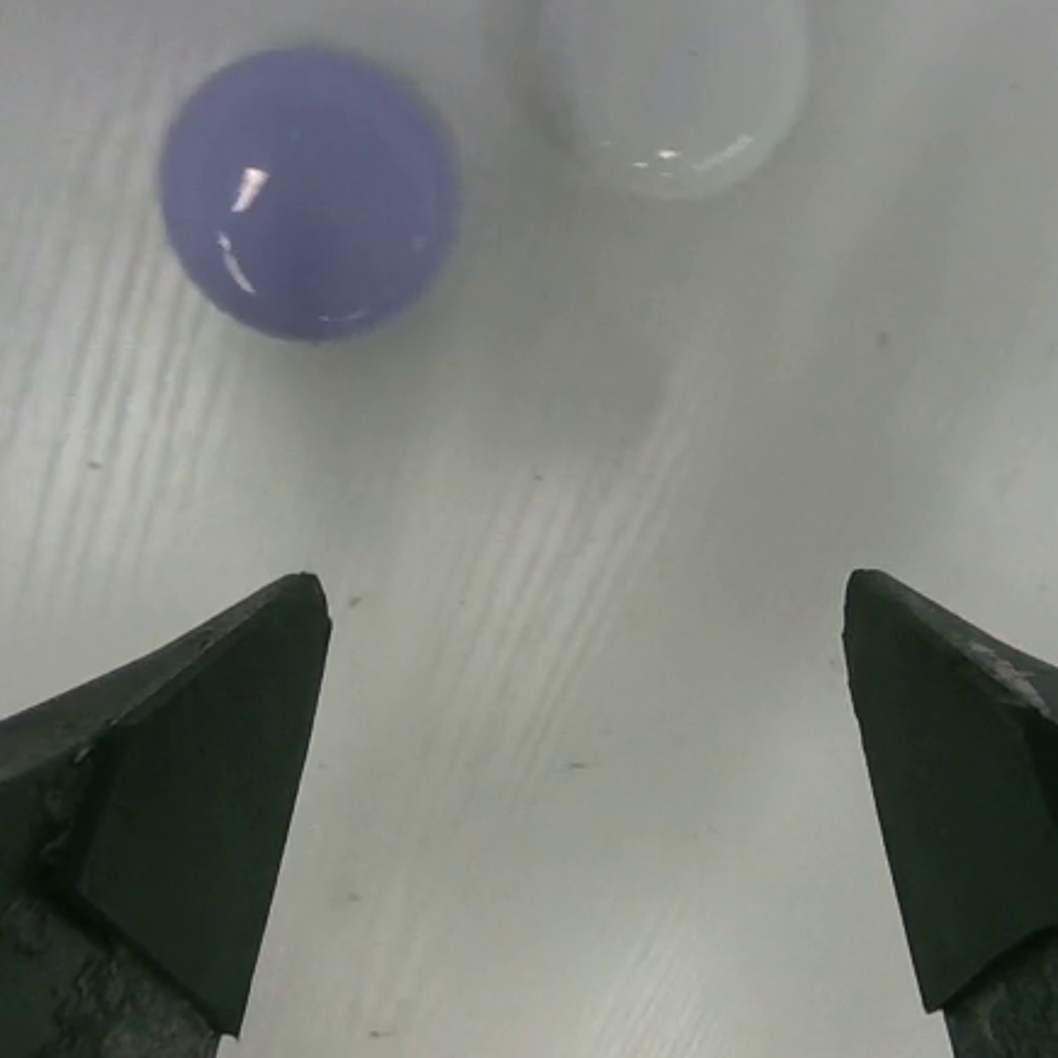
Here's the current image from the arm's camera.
**Question:** Ignore everything else; how wide is the lilac disc?
(A) 2 inches
(B) 4 inches
**Answer:** A

